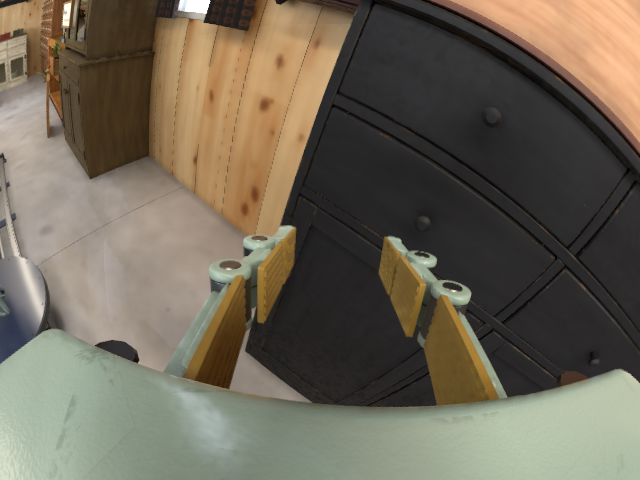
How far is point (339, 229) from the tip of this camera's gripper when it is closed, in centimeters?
30.2

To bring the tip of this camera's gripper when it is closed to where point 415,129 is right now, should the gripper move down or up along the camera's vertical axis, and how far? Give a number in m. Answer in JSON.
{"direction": "up", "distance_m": 0.169}

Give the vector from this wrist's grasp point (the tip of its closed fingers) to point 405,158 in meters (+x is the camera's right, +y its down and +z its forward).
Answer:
(0.111, -0.133, 0.176)

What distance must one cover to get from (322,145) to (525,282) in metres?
0.401

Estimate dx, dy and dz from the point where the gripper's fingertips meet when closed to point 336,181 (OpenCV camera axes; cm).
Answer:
(1.4, -11.3, 25.5)

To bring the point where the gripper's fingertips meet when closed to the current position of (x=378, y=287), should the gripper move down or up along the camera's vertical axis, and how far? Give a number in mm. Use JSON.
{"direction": "down", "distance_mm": 78}

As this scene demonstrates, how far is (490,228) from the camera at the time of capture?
1.151ft

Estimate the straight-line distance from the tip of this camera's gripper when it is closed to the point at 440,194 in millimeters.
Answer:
250

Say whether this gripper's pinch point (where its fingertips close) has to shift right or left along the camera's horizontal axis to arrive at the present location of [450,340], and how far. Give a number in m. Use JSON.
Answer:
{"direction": "right", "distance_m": 0.037}

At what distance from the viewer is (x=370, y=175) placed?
41.7cm

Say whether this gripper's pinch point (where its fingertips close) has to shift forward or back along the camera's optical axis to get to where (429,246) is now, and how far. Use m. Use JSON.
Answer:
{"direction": "forward", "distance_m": 0.220}

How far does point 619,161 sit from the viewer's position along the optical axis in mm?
196

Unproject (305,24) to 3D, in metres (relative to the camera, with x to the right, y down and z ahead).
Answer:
(-0.052, -0.773, 0.777)

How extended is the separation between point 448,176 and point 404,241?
0.133 meters

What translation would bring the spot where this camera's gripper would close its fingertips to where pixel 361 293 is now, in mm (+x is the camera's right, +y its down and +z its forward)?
(72, 95, 356)

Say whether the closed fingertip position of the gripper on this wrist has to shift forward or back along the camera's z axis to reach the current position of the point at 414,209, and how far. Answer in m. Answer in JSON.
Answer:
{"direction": "forward", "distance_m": 0.206}

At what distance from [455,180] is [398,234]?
132 millimetres

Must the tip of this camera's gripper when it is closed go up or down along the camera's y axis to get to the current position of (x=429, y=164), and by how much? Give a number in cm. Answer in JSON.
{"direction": "up", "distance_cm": 12.2}

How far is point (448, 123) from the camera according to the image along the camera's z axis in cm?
31.8

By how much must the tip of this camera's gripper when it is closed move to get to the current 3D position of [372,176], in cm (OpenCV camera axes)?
(6.8, -11.4, 21.7)
